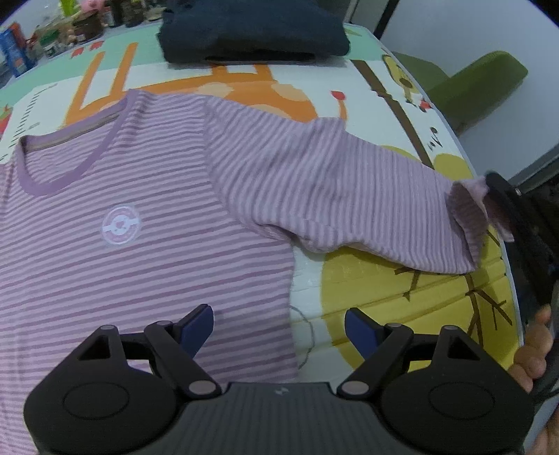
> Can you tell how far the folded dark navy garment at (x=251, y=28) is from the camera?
26.6 cm
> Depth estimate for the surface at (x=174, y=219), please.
20.6 cm
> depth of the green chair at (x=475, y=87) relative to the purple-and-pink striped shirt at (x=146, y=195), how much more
47.4 cm
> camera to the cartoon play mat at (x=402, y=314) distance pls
21.6 cm
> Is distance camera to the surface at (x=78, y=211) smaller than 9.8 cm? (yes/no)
no
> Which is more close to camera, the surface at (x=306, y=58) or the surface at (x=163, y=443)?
the surface at (x=163, y=443)
